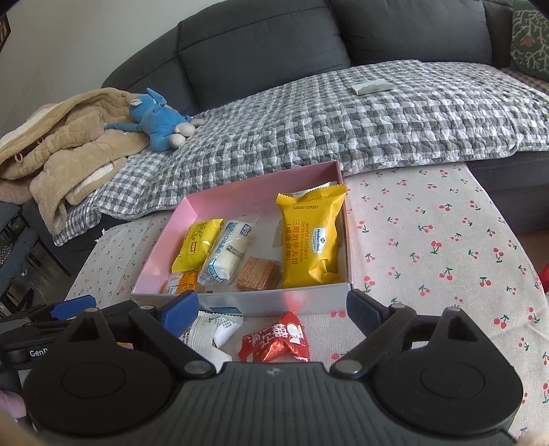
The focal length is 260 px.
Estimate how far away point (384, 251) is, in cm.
25.3
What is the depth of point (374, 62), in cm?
63.6
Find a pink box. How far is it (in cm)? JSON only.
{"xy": [240, 188], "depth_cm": 37.7}
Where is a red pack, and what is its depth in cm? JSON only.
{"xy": [275, 339], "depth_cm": 18.8}
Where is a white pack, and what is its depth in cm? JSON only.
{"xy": [214, 329], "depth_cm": 21.0}
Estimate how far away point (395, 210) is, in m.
0.285
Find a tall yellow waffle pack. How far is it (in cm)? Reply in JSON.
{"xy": [314, 240], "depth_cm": 22.6}
